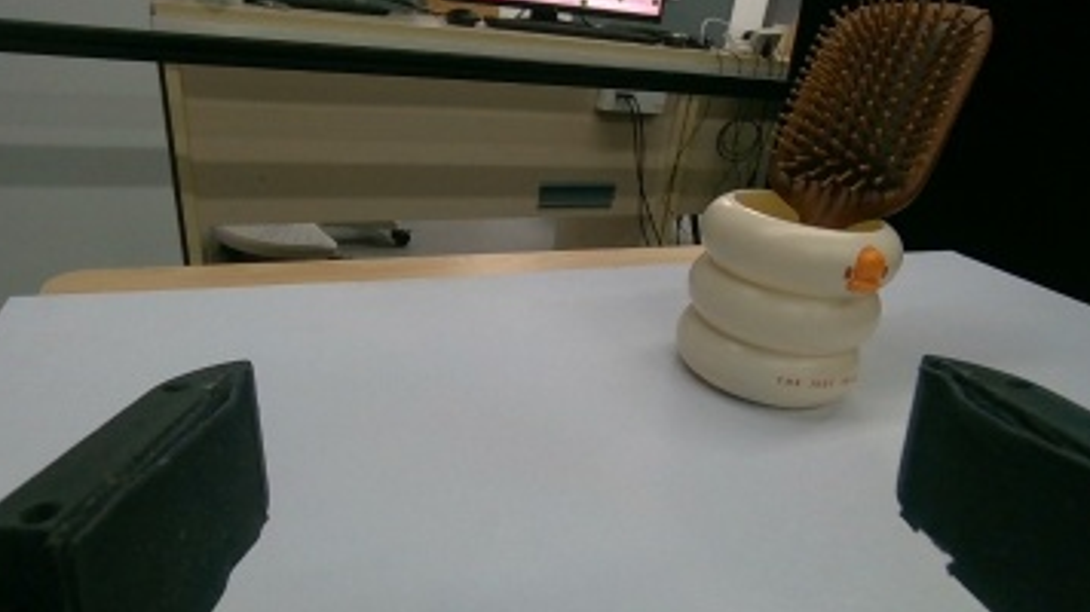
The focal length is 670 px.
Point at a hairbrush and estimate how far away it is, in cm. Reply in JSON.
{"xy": [892, 65], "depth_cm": 34.4}
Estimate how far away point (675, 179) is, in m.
1.72
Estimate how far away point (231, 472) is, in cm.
8.0
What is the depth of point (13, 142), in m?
1.15
